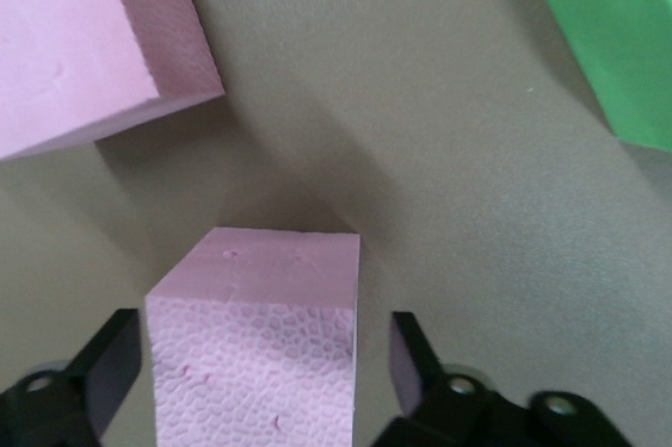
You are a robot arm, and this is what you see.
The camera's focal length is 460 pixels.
### Compute the lateral displacement of the green block at (609, 2) from the center of the fingertips. Give it in inches. Format: JSON Positive means right.
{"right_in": 3.8}

### Sideways move to line up with the pink block at (55, 12), please. Give it in inches. Format: JSON Positive means right.
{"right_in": -2.1}

